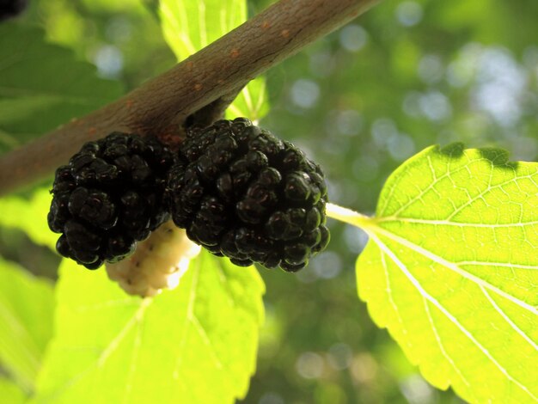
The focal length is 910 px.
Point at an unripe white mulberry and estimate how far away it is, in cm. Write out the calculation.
Pixel: (155, 262)
Opposite edges: (119, 285), (189, 240)
Size in pixels = √((189 − 119)² + (285 − 240)²) = 83 px
Real size ≈ 1.1 cm
Distance from the camera = focal length × real size / size in pixels = 910 × 1.1 / 83 = 12.1 cm
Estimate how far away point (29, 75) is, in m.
0.147
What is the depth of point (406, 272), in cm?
12.2
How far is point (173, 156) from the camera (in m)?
0.113
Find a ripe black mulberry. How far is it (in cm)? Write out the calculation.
Pixel: (249, 197)
Opposite edges: (179, 150), (325, 245)
Size in pixels = √((325 − 179)² + (245 − 150)²) = 174 px
Real size ≈ 2.0 cm
Distance from the camera = focal length × real size / size in pixels = 910 × 2.0 / 174 = 10.5 cm
